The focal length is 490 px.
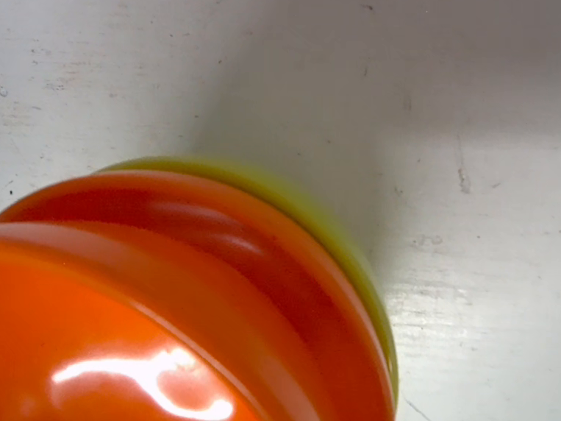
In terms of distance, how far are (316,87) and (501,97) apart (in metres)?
0.059

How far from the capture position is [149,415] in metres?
0.130

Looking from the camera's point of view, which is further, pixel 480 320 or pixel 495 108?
pixel 480 320

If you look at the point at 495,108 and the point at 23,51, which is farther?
the point at 23,51

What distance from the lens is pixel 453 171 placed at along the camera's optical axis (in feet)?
0.520

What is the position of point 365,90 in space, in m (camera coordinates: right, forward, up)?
(0.029, 0.159, 0.036)

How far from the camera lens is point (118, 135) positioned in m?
0.188

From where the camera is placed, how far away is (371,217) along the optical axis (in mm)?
170

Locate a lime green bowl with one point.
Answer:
[350, 252]

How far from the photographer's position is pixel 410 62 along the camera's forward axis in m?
0.153

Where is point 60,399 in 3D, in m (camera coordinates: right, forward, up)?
(-0.053, 0.128, -0.044)

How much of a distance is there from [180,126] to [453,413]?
14.3cm

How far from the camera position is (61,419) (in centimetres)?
12.8

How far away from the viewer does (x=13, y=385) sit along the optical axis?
0.402ft

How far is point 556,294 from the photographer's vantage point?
160 mm

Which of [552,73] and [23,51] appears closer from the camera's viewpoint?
[552,73]

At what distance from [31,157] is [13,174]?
1.1 cm
